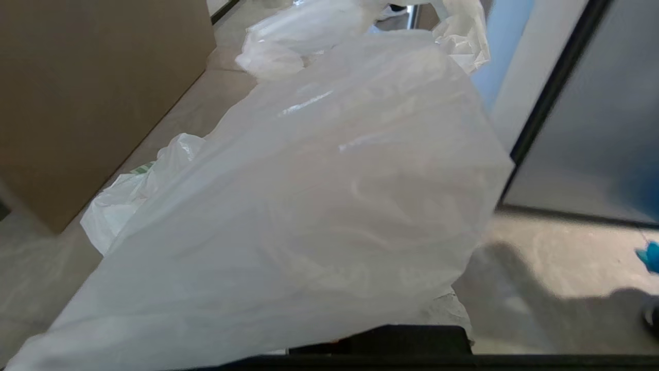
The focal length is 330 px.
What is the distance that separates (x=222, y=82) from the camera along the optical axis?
1506 millimetres

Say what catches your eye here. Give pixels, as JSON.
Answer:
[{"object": "bag", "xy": [308, 205]}]

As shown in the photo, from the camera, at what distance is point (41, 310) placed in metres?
0.761

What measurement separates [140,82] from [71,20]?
0.953 ft

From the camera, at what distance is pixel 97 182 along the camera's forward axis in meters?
1.005

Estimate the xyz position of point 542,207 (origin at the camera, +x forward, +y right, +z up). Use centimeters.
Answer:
(95.4, 61.2, -5.8)

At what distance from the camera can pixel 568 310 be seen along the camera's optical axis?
0.773m

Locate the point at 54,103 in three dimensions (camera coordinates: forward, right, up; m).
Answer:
(0.847, -0.703, 0.214)

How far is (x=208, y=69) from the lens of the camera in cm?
158.8

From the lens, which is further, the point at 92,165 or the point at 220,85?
the point at 220,85

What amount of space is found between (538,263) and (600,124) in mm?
365

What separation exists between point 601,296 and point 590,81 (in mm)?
511

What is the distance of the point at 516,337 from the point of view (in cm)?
73.0

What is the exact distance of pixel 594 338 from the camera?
72.9cm

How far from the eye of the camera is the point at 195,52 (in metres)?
1.471

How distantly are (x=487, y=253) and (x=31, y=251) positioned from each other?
3.941 feet

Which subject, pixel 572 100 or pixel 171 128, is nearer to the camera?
pixel 572 100
